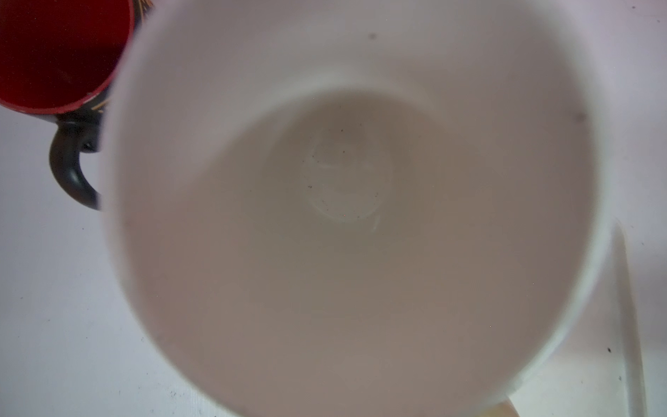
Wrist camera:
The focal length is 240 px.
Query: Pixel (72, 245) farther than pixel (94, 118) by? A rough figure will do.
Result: 93 millimetres
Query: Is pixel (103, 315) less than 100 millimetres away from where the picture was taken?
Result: No
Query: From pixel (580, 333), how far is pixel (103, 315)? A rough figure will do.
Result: 504 millimetres
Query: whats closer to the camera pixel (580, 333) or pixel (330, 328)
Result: Pixel (330, 328)
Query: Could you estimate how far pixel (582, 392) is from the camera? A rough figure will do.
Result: 255 millimetres
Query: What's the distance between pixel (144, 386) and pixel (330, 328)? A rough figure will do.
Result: 283 millimetres
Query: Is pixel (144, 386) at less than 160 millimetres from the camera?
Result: No
